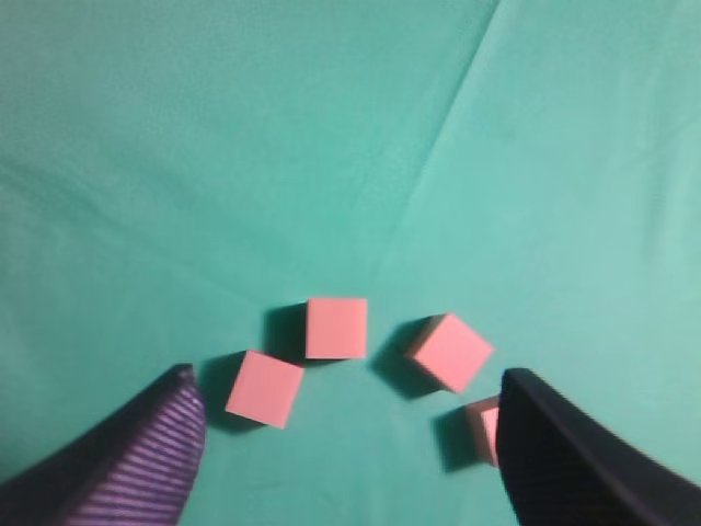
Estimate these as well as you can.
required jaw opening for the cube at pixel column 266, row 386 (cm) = 3
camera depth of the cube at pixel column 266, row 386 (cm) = 27
